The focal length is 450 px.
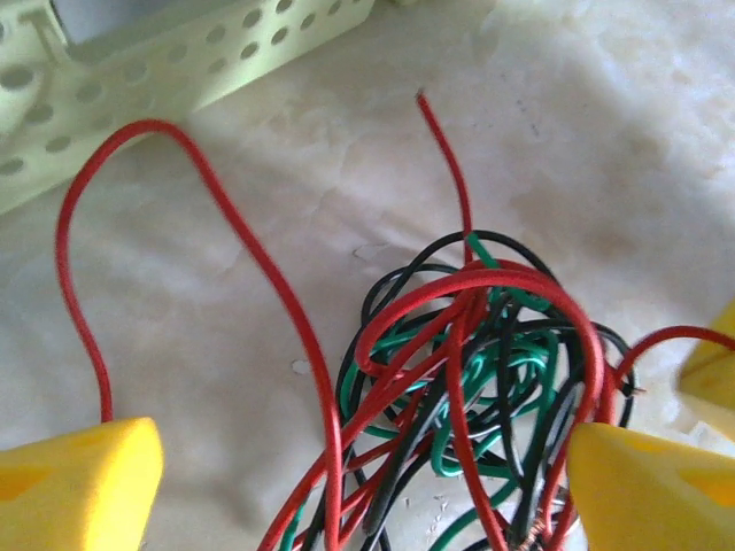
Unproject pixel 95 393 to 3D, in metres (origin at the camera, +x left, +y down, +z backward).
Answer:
(0.086, 0.037, -0.145)

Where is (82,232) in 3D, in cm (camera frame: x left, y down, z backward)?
(9.8, -1.7, -15.8)

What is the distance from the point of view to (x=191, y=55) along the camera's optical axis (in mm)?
146

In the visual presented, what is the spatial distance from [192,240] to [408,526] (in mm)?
128

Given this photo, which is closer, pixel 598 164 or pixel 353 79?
pixel 353 79

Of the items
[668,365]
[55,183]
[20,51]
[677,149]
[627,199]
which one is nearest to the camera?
[20,51]

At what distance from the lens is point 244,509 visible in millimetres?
146

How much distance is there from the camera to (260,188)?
0.588 ft

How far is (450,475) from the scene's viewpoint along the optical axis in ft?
0.503

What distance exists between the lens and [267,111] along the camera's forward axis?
19.0cm

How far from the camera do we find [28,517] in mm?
60

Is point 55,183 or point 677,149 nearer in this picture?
point 55,183

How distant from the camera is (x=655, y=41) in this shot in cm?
27.0

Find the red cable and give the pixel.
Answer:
[458,171]

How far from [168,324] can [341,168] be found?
93 millimetres

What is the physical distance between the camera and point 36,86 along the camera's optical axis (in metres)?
0.115

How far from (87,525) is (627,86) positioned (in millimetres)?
305

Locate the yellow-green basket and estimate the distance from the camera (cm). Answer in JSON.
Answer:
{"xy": [196, 63], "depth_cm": 15.2}

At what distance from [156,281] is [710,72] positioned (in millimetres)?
335
